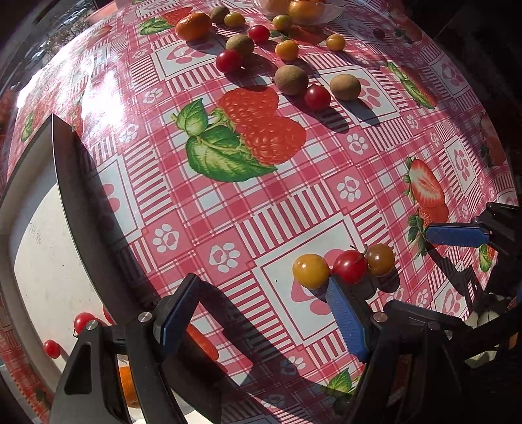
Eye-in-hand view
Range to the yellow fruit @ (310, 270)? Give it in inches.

4.3 in.

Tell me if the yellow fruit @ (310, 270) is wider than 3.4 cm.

No.

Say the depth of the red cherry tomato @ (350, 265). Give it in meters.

0.109 m.

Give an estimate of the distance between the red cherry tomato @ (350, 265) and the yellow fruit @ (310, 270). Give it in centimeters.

2.5 cm.

